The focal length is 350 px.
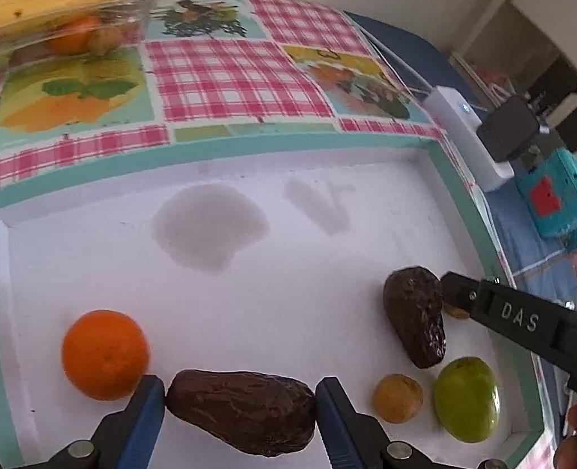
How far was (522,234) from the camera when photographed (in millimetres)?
299

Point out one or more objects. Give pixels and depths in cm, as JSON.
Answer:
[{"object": "white tray", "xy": [285, 245], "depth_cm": 18.7}, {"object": "tabletop", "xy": [230, 86], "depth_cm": 23.3}, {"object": "dark wrinkled fruit", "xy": [241, 418], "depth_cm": 9.5}]

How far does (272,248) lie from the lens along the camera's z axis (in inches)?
7.23

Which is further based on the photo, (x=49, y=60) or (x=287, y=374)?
(x=49, y=60)

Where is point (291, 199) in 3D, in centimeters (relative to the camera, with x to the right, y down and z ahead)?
(0.2, -2.1, 20.3)

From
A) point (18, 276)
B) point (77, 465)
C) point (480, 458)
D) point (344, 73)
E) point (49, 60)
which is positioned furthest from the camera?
point (344, 73)

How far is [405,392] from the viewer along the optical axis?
0.15m

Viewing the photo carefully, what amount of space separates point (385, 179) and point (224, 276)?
141mm

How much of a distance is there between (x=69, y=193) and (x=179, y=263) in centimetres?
6.8

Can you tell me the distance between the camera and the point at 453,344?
7.88 inches

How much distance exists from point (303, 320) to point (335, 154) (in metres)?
0.11

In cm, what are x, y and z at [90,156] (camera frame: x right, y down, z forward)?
(-11.1, -4.9, 17.1)

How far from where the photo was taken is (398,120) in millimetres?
282

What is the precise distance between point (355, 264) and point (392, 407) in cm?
8.3

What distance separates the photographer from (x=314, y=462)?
139 millimetres

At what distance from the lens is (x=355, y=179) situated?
230mm

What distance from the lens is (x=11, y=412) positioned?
9.2 centimetres

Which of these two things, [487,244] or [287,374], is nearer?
[287,374]
